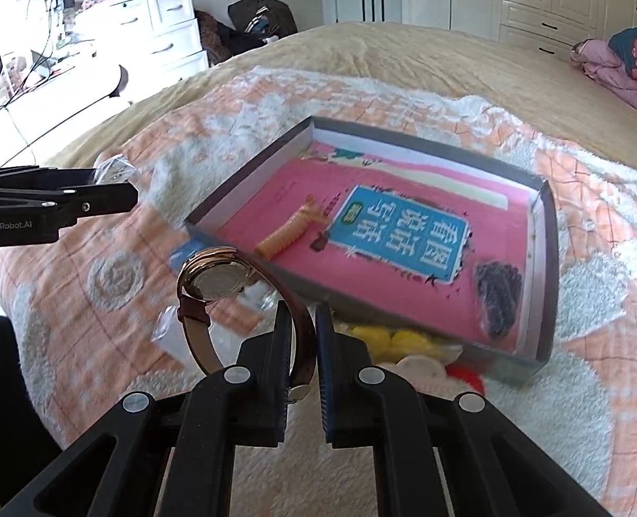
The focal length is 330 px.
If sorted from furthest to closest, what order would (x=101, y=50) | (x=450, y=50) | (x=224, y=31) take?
(x=224, y=31) > (x=101, y=50) > (x=450, y=50)

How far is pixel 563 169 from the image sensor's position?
0.326 metres

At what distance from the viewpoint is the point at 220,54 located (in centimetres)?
139.9

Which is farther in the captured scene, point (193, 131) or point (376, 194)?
point (193, 131)

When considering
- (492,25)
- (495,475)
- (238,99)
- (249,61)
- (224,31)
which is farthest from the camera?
(492,25)

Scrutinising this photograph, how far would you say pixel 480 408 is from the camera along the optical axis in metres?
0.062

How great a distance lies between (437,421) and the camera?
0.067 meters

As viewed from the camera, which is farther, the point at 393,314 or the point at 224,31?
the point at 224,31

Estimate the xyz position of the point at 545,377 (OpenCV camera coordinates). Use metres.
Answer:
(0.168, 0.091, 0.187)

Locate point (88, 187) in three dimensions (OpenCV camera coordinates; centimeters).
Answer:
(-13.1, -3.8, 15.0)

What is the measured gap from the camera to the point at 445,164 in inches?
13.55

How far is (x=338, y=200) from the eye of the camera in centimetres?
32.6

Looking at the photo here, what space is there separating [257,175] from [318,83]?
37.1cm

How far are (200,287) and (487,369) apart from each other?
188 millimetres

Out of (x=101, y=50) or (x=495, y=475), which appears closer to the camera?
(x=495, y=475)

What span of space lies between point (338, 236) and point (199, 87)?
562mm

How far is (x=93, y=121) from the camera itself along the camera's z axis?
1.000m

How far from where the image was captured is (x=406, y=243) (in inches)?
11.16

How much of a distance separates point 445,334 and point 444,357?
1.4 cm

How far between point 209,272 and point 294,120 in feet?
1.287

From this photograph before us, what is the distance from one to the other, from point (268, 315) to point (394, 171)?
0.223 metres

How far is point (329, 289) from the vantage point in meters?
0.215

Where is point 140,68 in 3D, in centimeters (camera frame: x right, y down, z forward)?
(-80.3, -85.0, 113.2)
